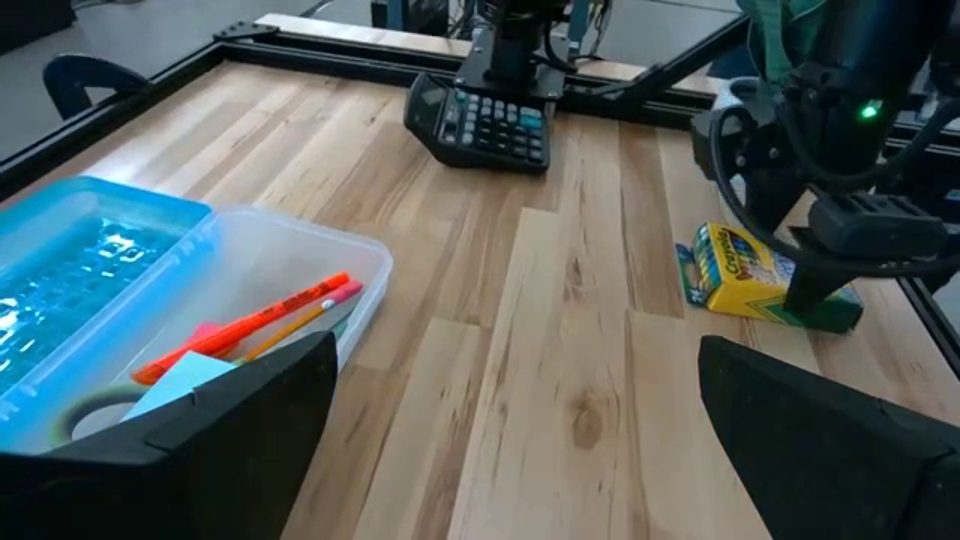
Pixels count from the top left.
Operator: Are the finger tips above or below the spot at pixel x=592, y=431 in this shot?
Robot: In the shot, the finger tips are above the spot at pixel x=592, y=431.
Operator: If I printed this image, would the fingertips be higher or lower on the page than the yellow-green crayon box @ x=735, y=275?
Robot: In the image, the fingertips appear lower than the yellow-green crayon box @ x=735, y=275.
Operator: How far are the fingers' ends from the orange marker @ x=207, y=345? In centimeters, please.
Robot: It measures 24cm.
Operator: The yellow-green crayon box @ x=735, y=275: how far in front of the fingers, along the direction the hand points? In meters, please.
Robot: Approximately 0.23m.
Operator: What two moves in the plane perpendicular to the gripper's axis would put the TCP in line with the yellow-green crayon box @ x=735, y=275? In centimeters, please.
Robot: Move 17cm right and 6cm down.
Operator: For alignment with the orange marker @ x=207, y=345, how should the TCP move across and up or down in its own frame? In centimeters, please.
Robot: The gripper should go 17cm left and 8cm down.
